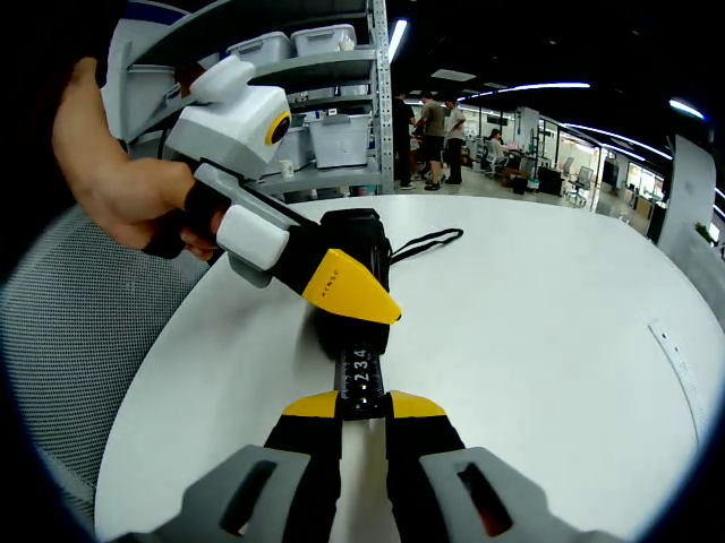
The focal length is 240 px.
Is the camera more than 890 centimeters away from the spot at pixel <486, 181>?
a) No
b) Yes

a) No

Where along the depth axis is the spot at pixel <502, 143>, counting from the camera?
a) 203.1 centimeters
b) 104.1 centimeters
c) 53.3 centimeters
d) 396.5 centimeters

d) 396.5 centimeters

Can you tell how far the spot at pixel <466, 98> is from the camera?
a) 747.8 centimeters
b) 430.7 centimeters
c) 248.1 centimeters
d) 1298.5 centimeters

b) 430.7 centimeters

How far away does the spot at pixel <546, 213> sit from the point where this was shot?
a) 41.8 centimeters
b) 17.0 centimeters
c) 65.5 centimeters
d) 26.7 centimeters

a) 41.8 centimeters

